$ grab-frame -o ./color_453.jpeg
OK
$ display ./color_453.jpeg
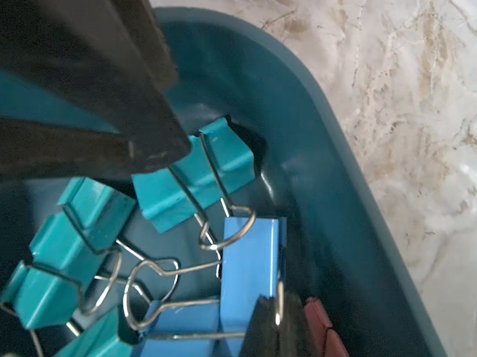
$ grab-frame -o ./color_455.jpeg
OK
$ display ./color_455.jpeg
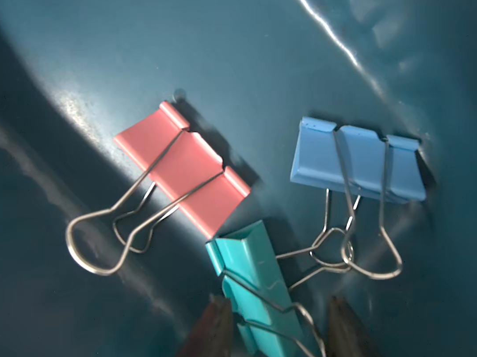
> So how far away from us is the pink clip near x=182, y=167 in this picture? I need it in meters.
0.123 metres.
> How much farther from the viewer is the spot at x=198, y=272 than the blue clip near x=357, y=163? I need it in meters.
Approximately 0.032 metres.
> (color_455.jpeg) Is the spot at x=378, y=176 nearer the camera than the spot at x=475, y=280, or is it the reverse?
The closer one is the spot at x=475, y=280.
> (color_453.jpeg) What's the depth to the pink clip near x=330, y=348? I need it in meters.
0.147 metres.
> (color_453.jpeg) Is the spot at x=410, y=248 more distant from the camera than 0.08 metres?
Yes.
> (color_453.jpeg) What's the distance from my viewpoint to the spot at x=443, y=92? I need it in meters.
About 0.184 metres.
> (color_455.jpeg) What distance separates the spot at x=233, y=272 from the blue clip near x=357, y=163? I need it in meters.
Close to 0.066 metres.
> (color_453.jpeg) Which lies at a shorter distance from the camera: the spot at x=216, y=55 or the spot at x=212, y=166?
the spot at x=216, y=55
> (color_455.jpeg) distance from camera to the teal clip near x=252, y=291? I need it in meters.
It's 0.127 metres away.
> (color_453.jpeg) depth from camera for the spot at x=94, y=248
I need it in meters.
Roughly 0.139 metres.
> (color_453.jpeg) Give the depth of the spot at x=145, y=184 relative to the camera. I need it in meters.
Approximately 0.136 metres.
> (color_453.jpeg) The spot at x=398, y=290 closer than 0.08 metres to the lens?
No.
